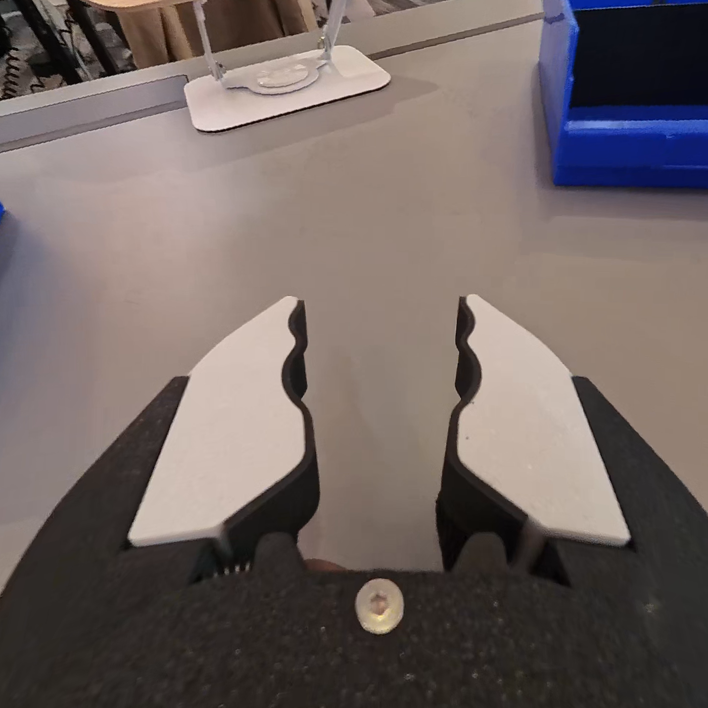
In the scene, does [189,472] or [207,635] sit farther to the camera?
[189,472]

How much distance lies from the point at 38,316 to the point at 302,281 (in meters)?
0.175

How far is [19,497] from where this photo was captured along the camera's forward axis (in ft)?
0.673

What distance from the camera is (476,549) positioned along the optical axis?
0.059 metres

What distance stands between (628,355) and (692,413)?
1.47 inches

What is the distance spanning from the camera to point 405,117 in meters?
0.382

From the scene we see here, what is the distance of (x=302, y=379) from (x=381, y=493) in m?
0.088

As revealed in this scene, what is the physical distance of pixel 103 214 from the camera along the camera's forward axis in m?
0.347

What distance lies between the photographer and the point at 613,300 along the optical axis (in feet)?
0.709

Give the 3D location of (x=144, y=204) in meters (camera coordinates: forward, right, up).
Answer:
(0.348, -0.175, 0.129)

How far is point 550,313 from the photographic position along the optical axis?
0.218 m

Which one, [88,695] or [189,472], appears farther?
[189,472]

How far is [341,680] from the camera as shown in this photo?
46mm

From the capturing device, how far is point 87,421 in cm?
22.5

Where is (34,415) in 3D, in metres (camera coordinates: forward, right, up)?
(0.233, -0.170, -0.031)

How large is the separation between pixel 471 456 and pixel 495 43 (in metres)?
0.600

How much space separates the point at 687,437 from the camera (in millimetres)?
168

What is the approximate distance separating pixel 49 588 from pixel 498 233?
27.4 cm

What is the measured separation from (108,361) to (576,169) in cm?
33.0

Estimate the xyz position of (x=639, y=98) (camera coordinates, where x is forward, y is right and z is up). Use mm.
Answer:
(328, 262, 234)
